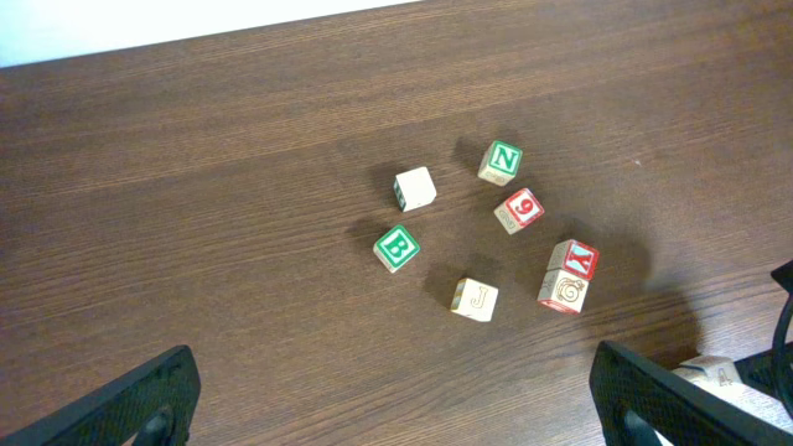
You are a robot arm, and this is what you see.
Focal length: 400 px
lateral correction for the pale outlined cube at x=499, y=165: Right by 9.9 cm
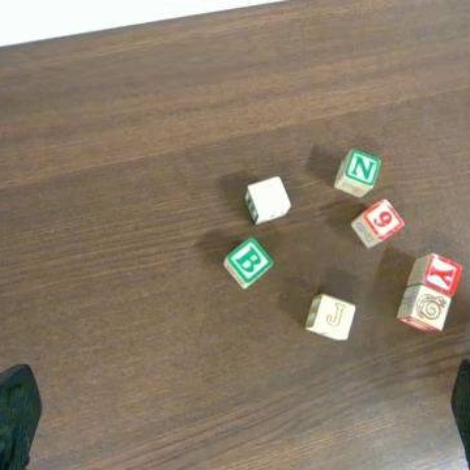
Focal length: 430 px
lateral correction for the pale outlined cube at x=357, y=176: Right by 9.9 cm
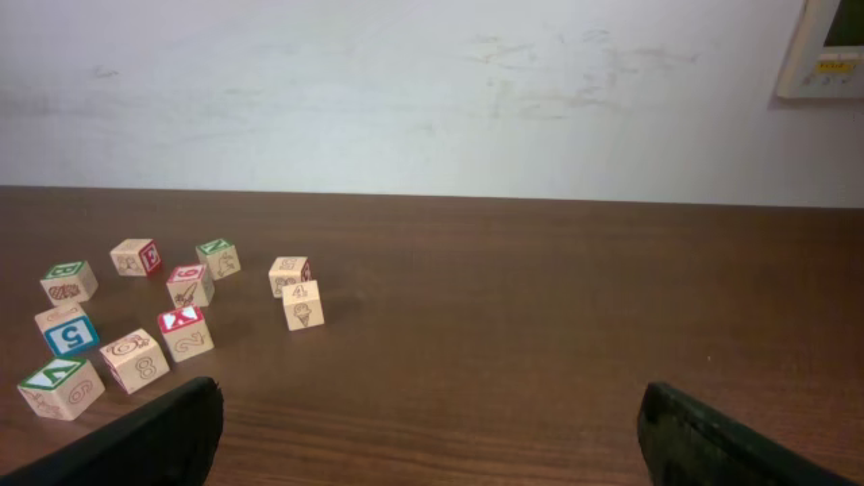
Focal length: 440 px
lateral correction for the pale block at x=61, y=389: Left by 24.9 cm
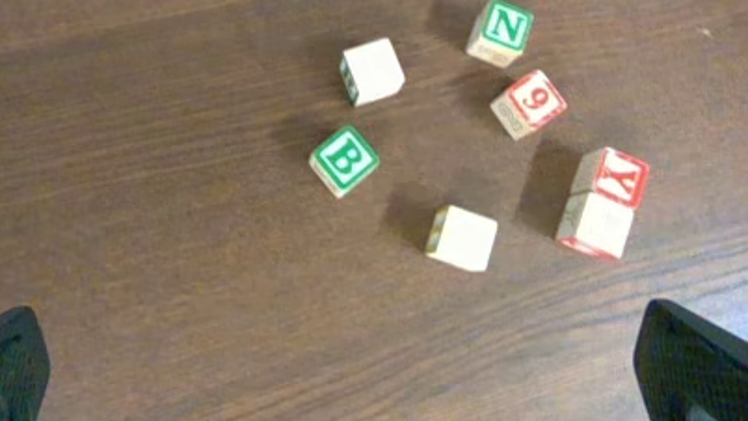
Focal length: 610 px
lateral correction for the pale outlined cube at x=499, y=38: Right by 9.9 cm
